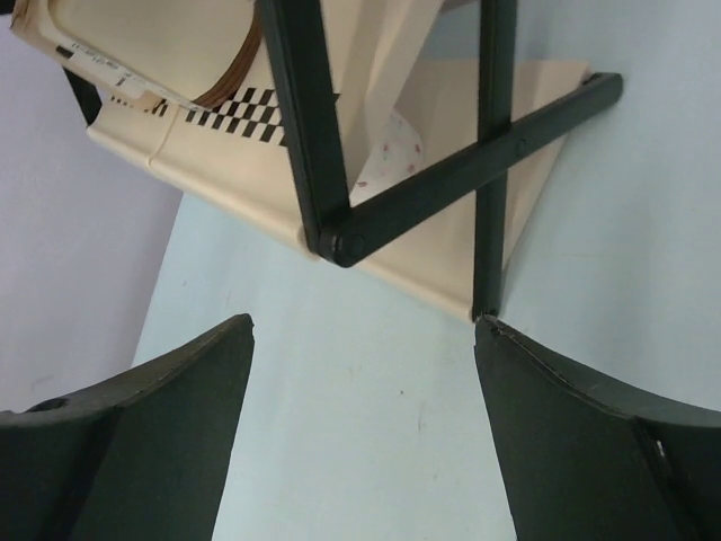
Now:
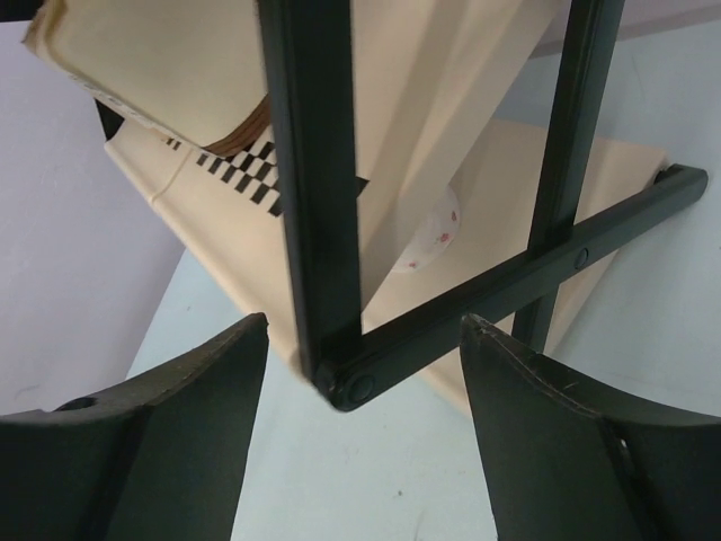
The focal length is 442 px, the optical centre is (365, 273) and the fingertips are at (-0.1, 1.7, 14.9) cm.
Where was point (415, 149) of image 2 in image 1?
[372, 64]
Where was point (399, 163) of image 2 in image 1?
[361, 76]
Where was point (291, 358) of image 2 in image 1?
[298, 235]
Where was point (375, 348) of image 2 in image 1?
[362, 215]
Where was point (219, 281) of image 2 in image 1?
[223, 203]
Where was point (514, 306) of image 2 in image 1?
[472, 185]
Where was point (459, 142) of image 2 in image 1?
[406, 55]
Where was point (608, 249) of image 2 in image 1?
[544, 140]
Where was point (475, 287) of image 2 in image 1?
[437, 170]
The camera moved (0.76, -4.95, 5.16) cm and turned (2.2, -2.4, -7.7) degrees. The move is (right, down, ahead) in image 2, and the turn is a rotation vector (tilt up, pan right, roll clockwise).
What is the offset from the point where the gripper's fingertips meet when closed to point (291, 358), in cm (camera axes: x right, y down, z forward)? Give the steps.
In image 1: (298, 235)
Lens distortion: small
With the camera's turn undone = (298, 235) rotated by (-2.2, 2.4, 7.7) degrees = (321, 245)
Parallax in y = 245 - 358 = -113 px
Pixels from centre = 245 - 273 = -28 px
Depth = (focal length * move down - pixels from centre * move ahead) / parallax = (442 * (-4.95) - (-28) * 5.16) / (-113) = (-2187.9 - (-144.48)) / (-113) = -2043.42 / (-113) = 18.1 cm
Right of the camera = (x - centre x) * depth / focal length = (291 - 365) * 18.1 / 442 = -3.0 cm
Down from the camera = (y - centre y) * depth / focal length = (358 - 273) * 18.1 / 442 = 3.5 cm
From the fingertips = (right, down, depth) - fingertips = (-3.0, 3.5, 18.1) - (-0.1, 1.7, 14.9) = (-2.9, 1.8, 3.2) cm
If I closed now, would that point be between the fingertips? no
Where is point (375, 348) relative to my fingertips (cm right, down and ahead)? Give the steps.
In image 1: (362, 215)
Lens distortion: small
With the camera's turn undone = (362, 215) rotated by (-2.2, 2.4, 7.7) degrees = (387, 233)
Parallax in y = 233 - 348 = -115 px
Pixels from centre = 233 - 273 = -40 px
Depth = (focal length * move down - pixels from centre * move ahead) / parallax = (442 * (-4.95) - (-40) * 5.16) / (-115) = (-2187.9 - (-206.4)) / (-115) = -1981.5 / (-115) = 17.2 cm
Right of the camera = (x - centre x) * depth / focal length = (375 - 365) * 17.2 / 442 = 0.4 cm
Down from the camera = (y - centre y) * depth / focal length = (348 - 273) * 17.2 / 442 = 2.9 cm
From the fingertips = (right, down, depth) - fingertips = (0.4, 2.9, 17.2) - (-0.1, 1.7, 14.9) = (0.5, 1.2, 2.3) cm
If I closed now, would that point be between the fingertips? no
